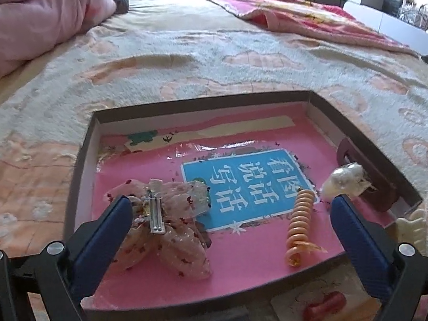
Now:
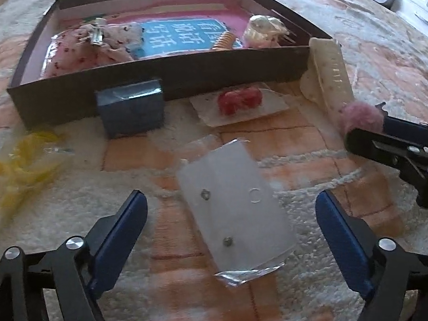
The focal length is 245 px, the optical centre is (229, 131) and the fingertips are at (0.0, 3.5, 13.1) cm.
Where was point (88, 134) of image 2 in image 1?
out of view
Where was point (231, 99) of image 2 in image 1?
[316, 315]
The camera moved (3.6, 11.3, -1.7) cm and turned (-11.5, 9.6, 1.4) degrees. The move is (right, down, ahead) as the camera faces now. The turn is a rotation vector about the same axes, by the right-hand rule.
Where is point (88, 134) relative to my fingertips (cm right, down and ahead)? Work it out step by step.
Same point in image 1: out of view, so can't triangulate
Depth by eye ≈ 14.3 cm
Right of the camera ≈ -9.3 cm
Down from the camera ≈ 0.2 cm
Offset = (right, down, depth) - fingertips = (-9.3, 0.2, 14.3) - (0.0, 3.5, 13.1) = (-9.3, -3.3, 1.2) cm
Is that point where the fingertips would close? no
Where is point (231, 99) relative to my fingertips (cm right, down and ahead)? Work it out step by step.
Same point in image 1: (316, 315)
Lens distortion: too large to triangulate
Depth by eye ≈ 16.3 cm
Right of the camera = (x - centre x) × depth / focal length = (231 - 229) × 16.3 / 245 = 0.1 cm
Down from the camera = (y - centre y) × depth / focal length = (99 - 131) × 16.3 / 245 = -2.1 cm
Offset = (right, down, depth) - fingertips = (0.1, -2.1, 16.3) - (0.0, 3.5, 13.1) = (0.1, -5.6, 3.2) cm
Is that point where the fingertips would close? no
